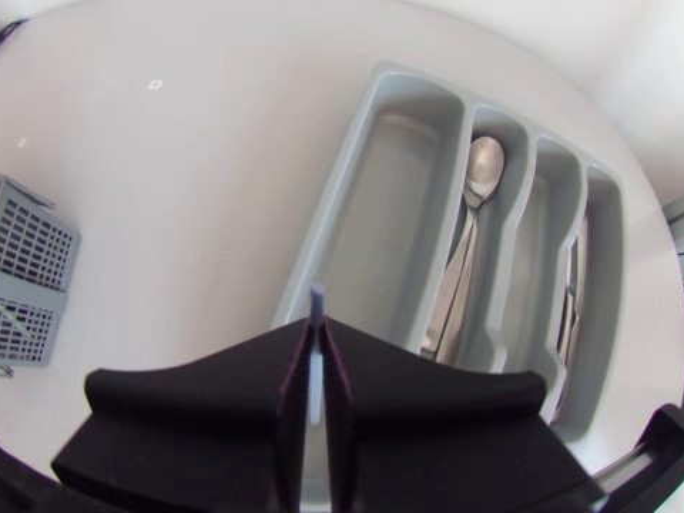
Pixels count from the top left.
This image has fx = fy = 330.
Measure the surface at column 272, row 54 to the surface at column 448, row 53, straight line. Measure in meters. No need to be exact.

0.22

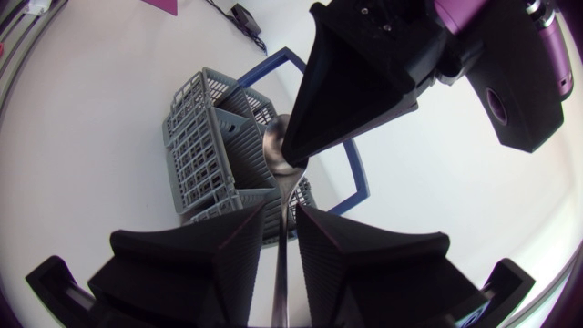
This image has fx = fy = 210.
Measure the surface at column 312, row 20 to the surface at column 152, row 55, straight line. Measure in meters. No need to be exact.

0.82

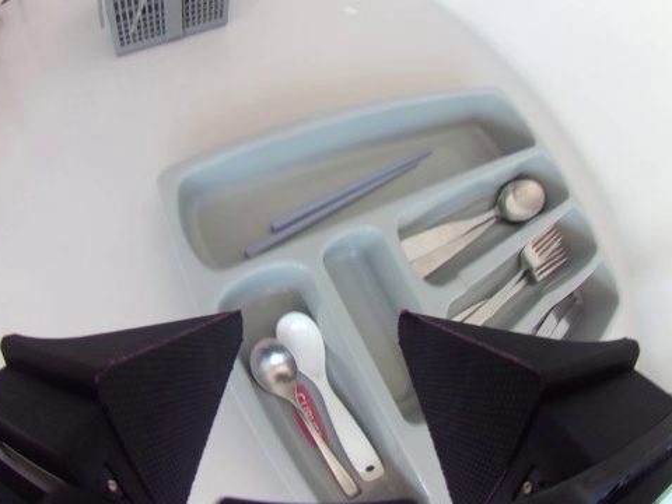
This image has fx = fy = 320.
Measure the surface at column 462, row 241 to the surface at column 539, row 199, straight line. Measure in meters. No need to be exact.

0.12

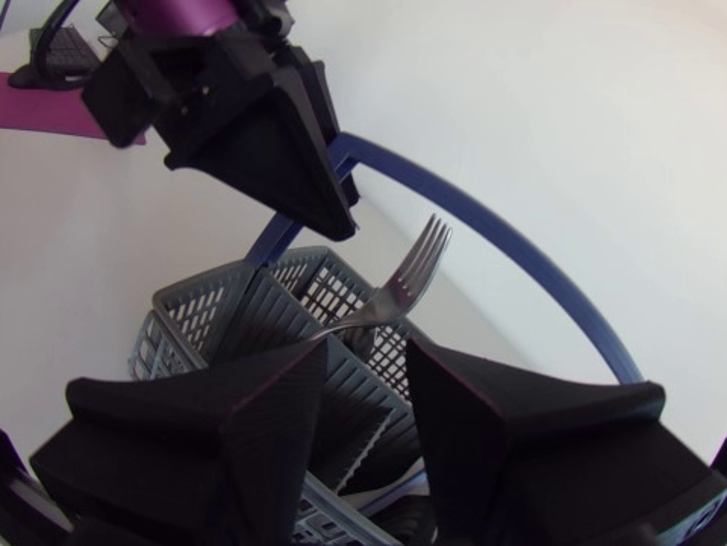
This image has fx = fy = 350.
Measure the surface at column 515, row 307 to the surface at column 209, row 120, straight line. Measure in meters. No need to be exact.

0.70

